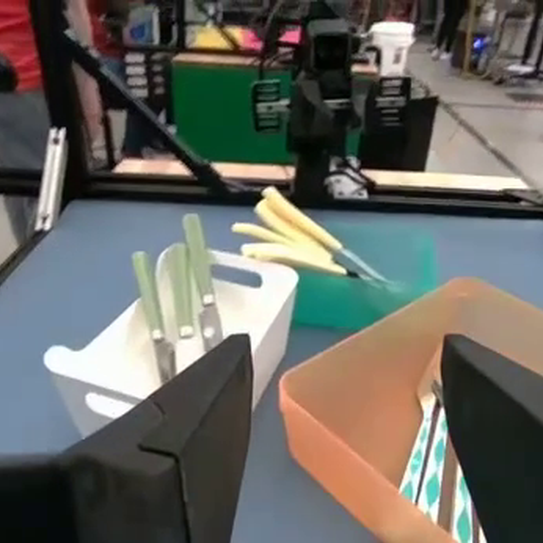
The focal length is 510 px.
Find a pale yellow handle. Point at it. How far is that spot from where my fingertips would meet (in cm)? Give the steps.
Where the fingertips would meet: at (345, 367), depth: about 10.9 cm
Pale yellow handle: at (283, 206), depth: about 57.6 cm
Forward = object depth - fingertip depth = 57.6 - 10.9 = 46.7 cm
Right of the fingertips: about -2.4 cm
Down from the fingertips: about -10.1 cm
Distance = sqrt(forward^2 + right^2 + down^2) = sqrt(46.7^2 + (-2.4)^2 + (-10.1)^2) = 47.8 cm
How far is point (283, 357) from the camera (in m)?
0.48
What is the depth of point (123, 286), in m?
0.57
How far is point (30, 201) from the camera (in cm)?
75.6
